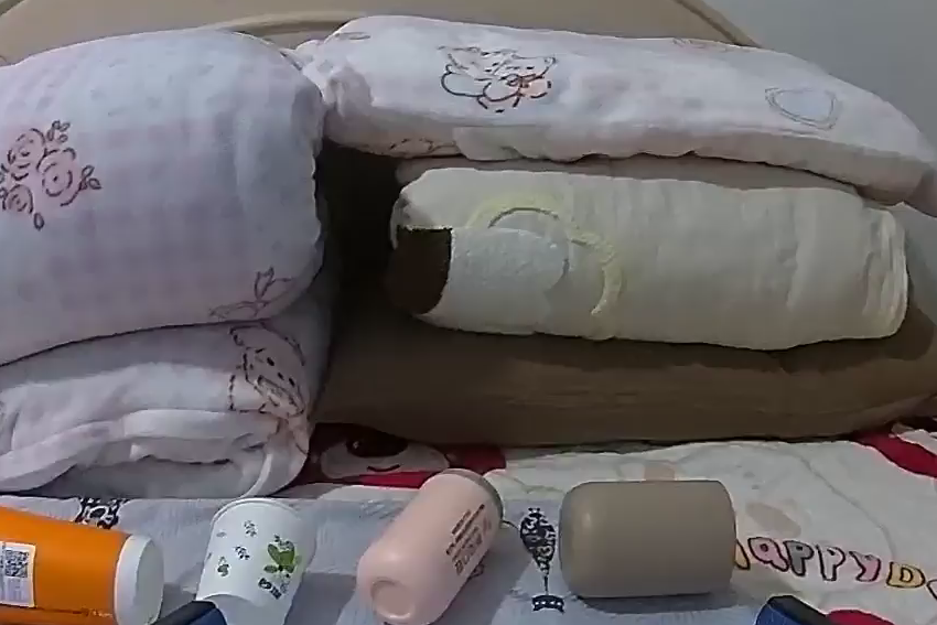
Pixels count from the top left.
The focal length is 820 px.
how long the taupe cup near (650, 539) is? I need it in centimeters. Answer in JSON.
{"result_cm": 11}
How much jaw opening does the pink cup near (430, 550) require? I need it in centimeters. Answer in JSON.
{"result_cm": 6}
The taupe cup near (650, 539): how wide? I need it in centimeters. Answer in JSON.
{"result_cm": 8}
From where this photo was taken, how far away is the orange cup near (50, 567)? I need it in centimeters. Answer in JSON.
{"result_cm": 42}
